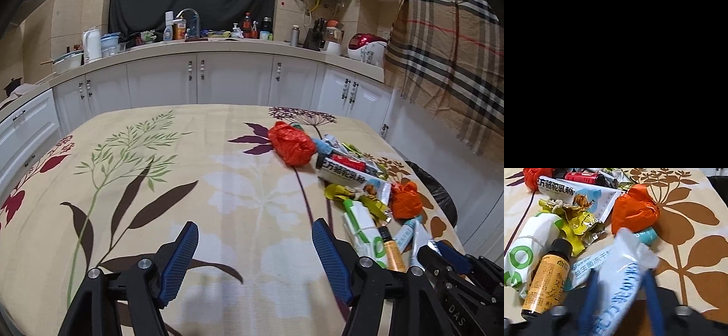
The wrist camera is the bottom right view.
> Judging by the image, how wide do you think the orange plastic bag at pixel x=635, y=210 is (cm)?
4.4 cm
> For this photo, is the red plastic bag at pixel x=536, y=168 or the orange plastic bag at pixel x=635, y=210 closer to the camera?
the orange plastic bag
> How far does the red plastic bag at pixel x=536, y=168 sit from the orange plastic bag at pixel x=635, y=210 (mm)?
162 mm
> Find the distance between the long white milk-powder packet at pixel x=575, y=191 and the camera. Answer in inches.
7.7 in
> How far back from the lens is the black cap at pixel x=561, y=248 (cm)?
15.0 cm
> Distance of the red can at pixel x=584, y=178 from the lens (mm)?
229 mm
